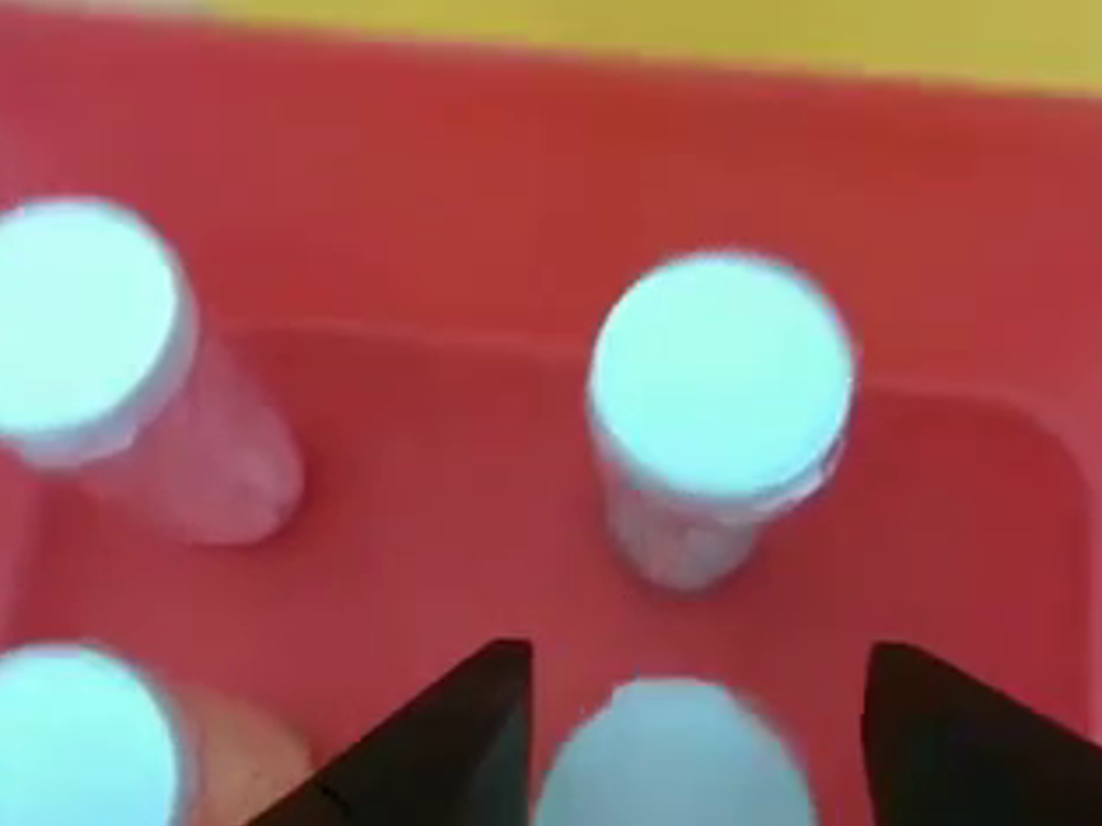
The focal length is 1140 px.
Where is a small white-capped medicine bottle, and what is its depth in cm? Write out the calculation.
Position in the image: (718, 393)
Edge pixels: (608, 311), (799, 502)
Span in the image = sqrt((799 - 608)^2 + (502 - 311)^2) = 270 px
Physical span ≈ 2.8 cm
Depth = focal length * physical span / span in the image = 1140 * 2.8 / 270 = 11.8 cm
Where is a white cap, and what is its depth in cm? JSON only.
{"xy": [43, 789], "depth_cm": 10.6}
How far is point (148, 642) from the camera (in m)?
0.173
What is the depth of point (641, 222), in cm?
14.9
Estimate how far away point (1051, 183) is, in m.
0.130
